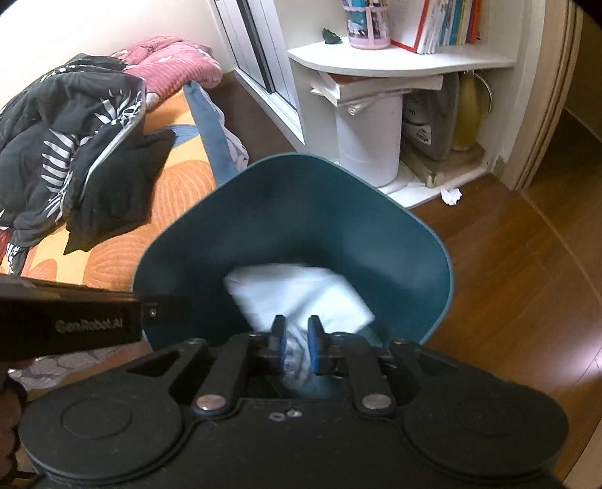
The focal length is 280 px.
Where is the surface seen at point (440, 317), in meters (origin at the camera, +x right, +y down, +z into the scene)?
(0.093, 0.039, 0.161)

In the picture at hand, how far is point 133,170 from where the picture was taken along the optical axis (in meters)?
0.374

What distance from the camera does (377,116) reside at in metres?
0.592

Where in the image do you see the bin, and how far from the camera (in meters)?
[301, 160], 0.276 meters

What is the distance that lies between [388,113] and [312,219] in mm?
444

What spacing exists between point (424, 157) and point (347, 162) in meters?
0.239

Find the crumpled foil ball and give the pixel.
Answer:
[297,356]

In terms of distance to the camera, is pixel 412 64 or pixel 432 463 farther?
pixel 412 64

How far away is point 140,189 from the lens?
363 mm

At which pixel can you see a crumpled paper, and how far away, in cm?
(450, 196), 74.1 cm

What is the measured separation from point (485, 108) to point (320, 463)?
0.910 m

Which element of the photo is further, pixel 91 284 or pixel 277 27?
pixel 277 27

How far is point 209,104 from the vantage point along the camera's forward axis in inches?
20.27

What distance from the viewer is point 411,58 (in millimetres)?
428

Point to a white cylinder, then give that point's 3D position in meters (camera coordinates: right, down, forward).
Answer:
(367,143), at (0.182, -0.292, 0.667)

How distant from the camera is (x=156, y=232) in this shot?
349mm

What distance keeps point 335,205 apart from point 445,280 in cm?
15.2

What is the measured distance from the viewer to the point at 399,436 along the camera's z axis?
4.5 cm

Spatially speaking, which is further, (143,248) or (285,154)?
(143,248)

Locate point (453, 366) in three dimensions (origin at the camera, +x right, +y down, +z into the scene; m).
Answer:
(0.046, 0.032, 0.069)

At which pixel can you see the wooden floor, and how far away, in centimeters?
[508,282], 59.0 centimeters

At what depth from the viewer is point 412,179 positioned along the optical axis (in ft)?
2.586
